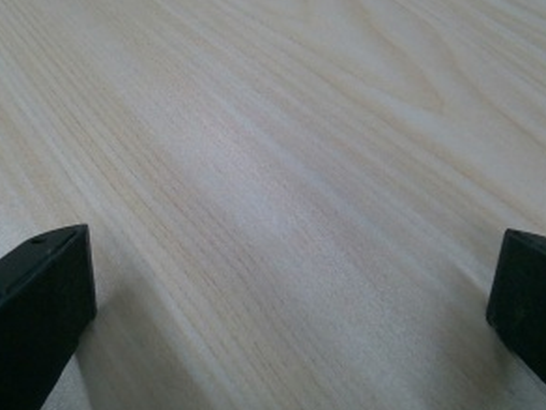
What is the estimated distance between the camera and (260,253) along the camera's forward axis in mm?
105

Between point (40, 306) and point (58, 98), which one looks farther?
point (58, 98)

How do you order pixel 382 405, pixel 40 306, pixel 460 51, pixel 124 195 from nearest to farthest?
1. pixel 40 306
2. pixel 382 405
3. pixel 124 195
4. pixel 460 51

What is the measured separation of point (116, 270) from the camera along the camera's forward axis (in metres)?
0.100

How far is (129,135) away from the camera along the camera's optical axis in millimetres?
119

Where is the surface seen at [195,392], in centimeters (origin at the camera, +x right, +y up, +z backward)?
(-1.7, -4.2, -8.9)

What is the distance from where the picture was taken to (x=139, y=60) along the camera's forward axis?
0.133 m

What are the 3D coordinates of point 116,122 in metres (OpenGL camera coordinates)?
(-0.048, 0.025, -0.121)

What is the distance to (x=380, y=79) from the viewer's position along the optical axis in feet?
0.440

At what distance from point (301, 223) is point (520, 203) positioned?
0.061 m

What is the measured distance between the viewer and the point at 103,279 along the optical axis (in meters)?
0.099

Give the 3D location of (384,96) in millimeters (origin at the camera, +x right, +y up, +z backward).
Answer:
(35, 34, -131)

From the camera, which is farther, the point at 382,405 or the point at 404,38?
the point at 404,38

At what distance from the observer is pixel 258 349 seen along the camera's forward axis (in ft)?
0.308

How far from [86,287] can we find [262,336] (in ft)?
0.135

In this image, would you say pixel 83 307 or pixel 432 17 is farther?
pixel 432 17

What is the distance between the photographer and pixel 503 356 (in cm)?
9.6

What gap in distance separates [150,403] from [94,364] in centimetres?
1.6

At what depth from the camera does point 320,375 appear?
92 millimetres

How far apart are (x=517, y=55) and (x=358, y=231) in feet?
0.294

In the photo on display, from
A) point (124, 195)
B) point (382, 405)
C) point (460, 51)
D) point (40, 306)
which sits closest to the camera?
point (40, 306)

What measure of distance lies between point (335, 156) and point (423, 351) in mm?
56

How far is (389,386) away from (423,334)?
1.5 centimetres
